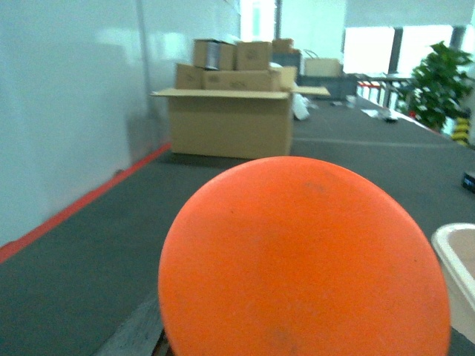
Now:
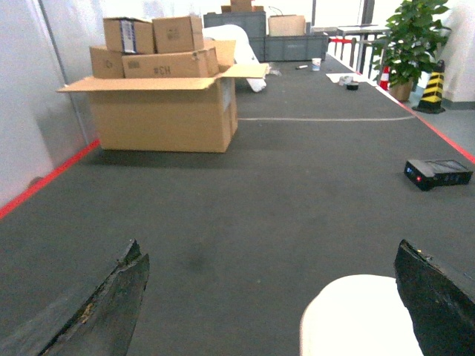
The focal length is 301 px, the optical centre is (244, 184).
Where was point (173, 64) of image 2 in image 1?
[249, 80]
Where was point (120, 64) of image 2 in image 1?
[201, 78]
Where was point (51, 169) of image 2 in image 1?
[129, 165]
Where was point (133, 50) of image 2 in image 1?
[214, 67]
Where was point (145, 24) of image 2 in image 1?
[230, 46]
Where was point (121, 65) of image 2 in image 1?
[202, 79]
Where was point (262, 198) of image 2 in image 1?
hidden
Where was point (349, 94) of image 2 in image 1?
[390, 126]
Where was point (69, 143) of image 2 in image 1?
[144, 145]
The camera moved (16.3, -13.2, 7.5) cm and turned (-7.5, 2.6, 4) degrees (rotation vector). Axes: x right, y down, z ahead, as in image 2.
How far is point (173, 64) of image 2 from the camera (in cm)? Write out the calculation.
Same point in image 1: (249, 80)
Lens distortion: small
Without the rotation = (249, 80) rotated by (7.5, -2.6, -4) degrees = (226, 34)
Parallax in x = 226 - 173 = 53 px
Pixels from centre = 226 - 244 = -18 px
Depth = (focal length * move right - pixels from centre * move ahead) / parallax = (301 * 16.3 - (-18) * 7.5) / 53 = (4906.3 - (-135)) / 53 = 5041.3 / 53 = 95.1 cm
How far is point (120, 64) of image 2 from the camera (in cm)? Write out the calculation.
Same point in image 1: (201, 78)
Lens distortion: small
Without the rotation = (201, 78) rotated by (7.5, -2.6, -4) degrees = (175, 34)
Parallax in x = 175 - 120 = 55 px
Pixels from centre = 175 - 244 = -69 px
Depth = (focal length * move right - pixels from centre * move ahead) / parallax = (301 * 16.3 - (-69) * 7.5) / 55 = (4906.3 - (-517.5)) / 55 = 5423.8 / 55 = 98.6 cm
